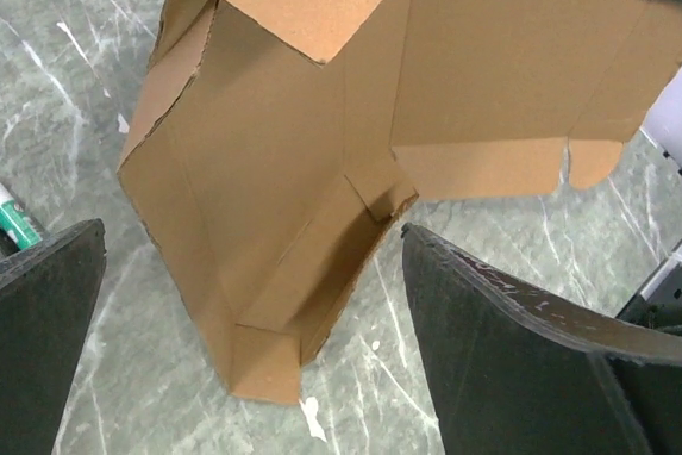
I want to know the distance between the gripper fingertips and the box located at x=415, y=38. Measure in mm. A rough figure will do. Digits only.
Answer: 324
